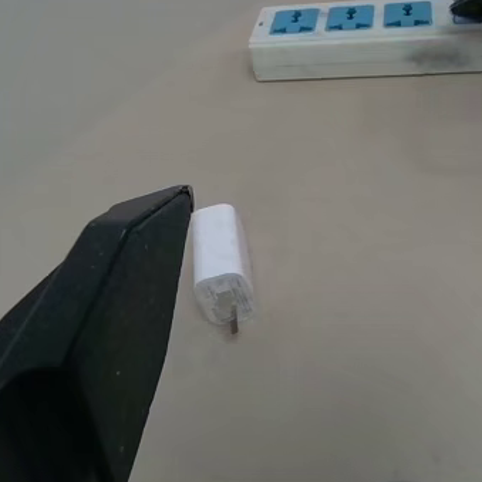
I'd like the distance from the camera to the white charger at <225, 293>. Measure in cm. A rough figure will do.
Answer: 26 cm.
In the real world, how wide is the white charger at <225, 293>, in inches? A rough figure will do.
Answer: 1 in.
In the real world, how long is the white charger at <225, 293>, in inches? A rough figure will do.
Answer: 2 in.
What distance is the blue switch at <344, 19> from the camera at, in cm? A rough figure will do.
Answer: 41 cm.
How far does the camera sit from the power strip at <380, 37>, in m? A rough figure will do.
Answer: 0.39 m.
